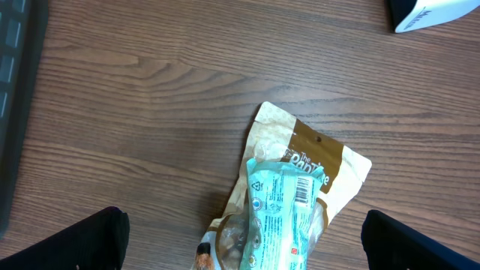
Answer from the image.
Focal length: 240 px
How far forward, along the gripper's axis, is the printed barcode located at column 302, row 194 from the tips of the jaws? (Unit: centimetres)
Close to 12.0 centimetres.
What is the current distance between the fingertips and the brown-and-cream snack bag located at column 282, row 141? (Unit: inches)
About 6.9 inches straight-line.
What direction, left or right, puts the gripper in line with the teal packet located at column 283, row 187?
Right, judging by the image.
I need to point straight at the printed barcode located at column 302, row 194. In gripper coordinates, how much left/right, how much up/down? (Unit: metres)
The alignment correction needed for the printed barcode located at column 302, row 194 in the end effector's frame is 0.062 metres right and 0.086 metres down.
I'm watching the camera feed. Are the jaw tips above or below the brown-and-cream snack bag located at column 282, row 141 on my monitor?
The jaw tips appear below the brown-and-cream snack bag located at column 282, row 141 in the image.
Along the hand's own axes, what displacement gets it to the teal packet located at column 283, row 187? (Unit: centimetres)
In the end effector's own frame, reaching the teal packet located at column 283, row 187 takes a move of 4.3 centimetres right, 8.2 centimetres down and 12.5 centimetres forward.
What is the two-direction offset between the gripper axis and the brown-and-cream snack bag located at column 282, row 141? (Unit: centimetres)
To center the brown-and-cream snack bag located at column 282, row 141 on the tool axis, the gripper moves 4.5 centimetres right and 4.8 centimetres down.
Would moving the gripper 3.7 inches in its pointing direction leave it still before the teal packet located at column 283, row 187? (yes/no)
yes
